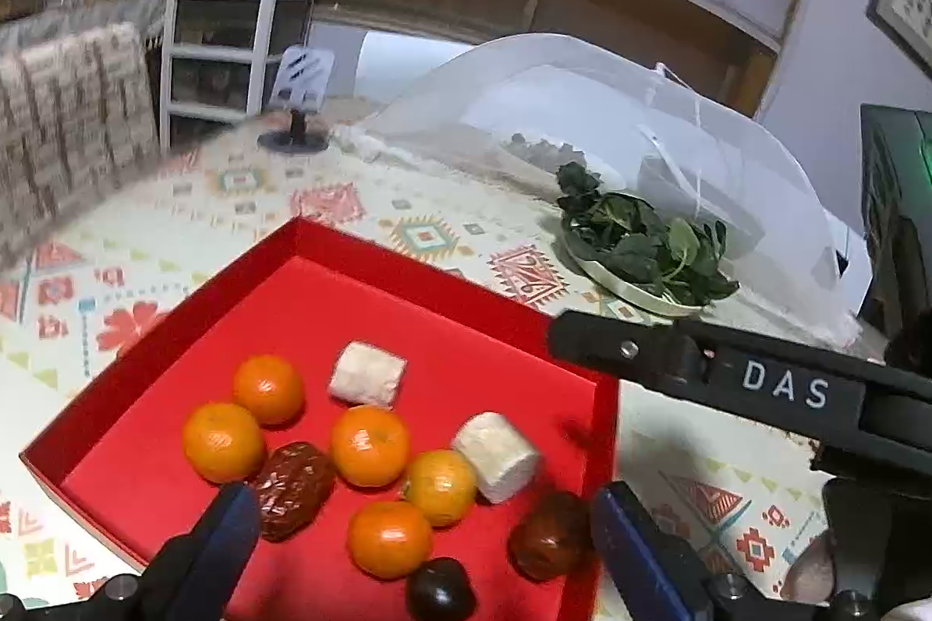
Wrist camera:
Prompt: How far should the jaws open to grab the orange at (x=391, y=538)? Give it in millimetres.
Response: The span of the orange at (x=391, y=538) from edge to edge is 33 millimetres.

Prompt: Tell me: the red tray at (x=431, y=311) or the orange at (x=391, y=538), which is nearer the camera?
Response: Of the red tray at (x=431, y=311) and the orange at (x=391, y=538), the camera is closer to the orange.

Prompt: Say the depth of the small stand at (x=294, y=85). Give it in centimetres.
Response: The range from the camera to the small stand at (x=294, y=85) is 43.5 centimetres.

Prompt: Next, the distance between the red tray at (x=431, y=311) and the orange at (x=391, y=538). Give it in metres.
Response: The distance from the red tray at (x=431, y=311) to the orange at (x=391, y=538) is 0.176 metres.

